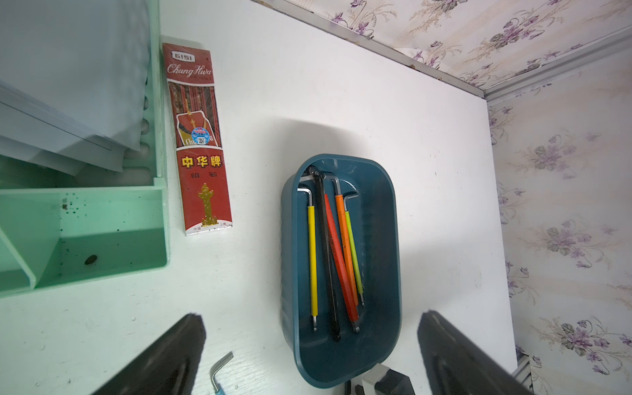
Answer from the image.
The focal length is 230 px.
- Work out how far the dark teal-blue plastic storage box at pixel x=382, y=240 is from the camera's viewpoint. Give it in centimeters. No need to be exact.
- Around 35 centimeters.
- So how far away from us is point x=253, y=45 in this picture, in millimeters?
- Around 310 millimeters.
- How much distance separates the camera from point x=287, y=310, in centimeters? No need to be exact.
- Around 27 centimeters.
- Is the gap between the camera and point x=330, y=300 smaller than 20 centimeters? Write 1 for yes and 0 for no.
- 0
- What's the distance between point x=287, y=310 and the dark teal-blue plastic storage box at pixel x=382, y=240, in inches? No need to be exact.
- Around 7 inches.
